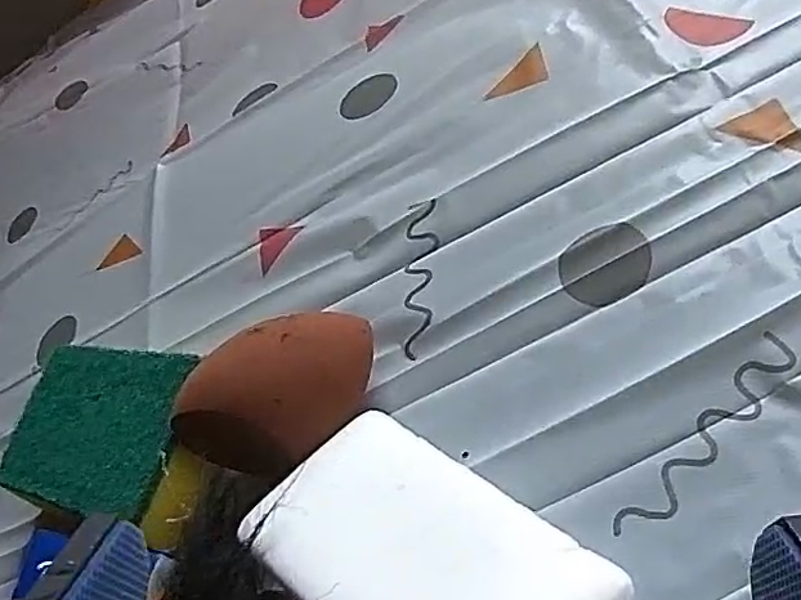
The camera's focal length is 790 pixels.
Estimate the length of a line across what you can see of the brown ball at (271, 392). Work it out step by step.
Physical span ≈ 7.1 cm
Edges: (198, 455), (359, 318)
Span in pixels = sqrt((359 - 198)^2 + (455 - 318)^2) = 211 px
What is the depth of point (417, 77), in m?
0.36
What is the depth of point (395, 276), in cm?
29.1
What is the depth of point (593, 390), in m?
0.23
